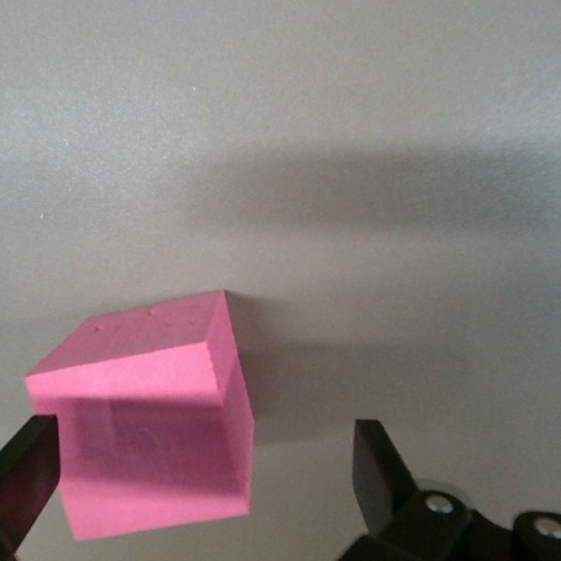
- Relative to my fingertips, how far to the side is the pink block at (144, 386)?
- Estimate: 18mm left.
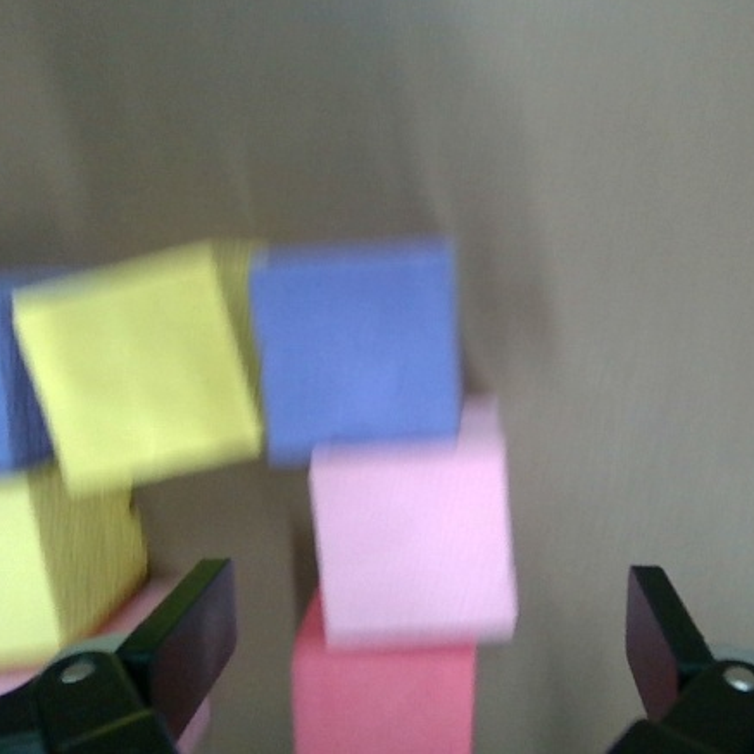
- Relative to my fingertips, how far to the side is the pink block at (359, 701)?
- Estimate: 26mm left.
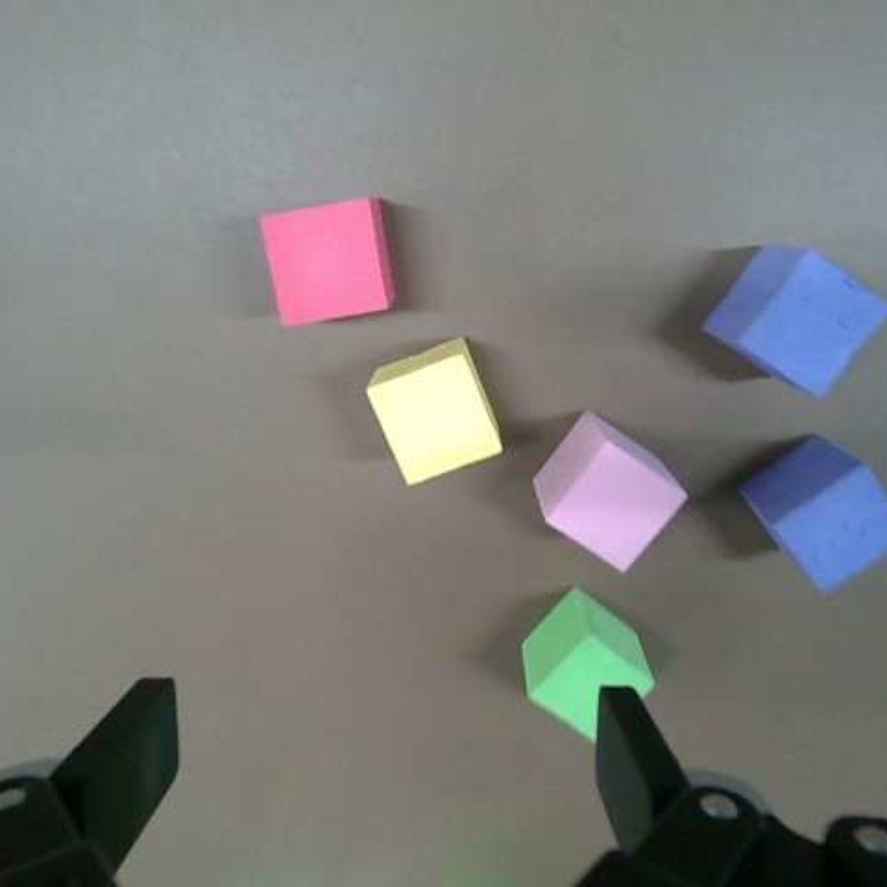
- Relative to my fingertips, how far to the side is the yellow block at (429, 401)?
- Estimate: 8mm right.
